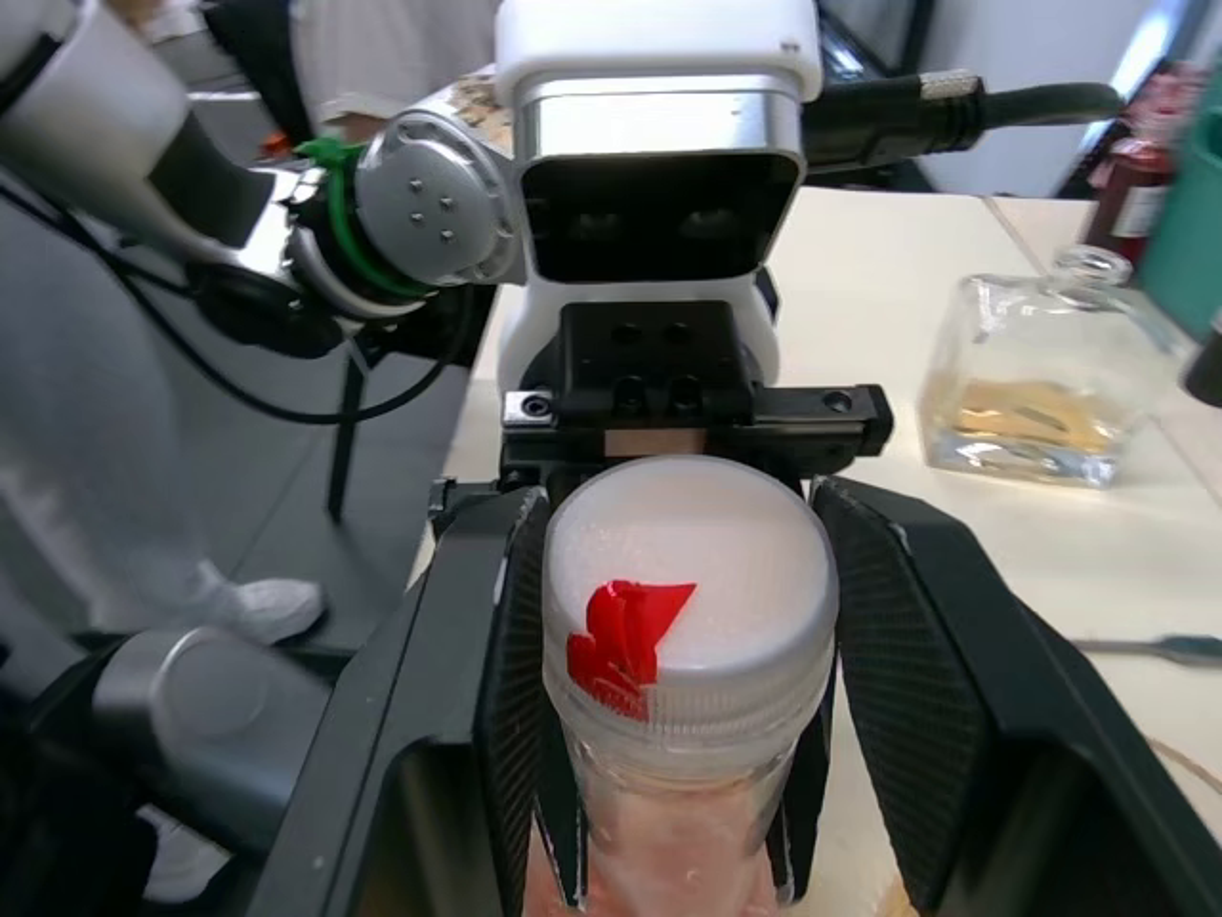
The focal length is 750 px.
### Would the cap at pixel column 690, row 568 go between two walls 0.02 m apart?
No.

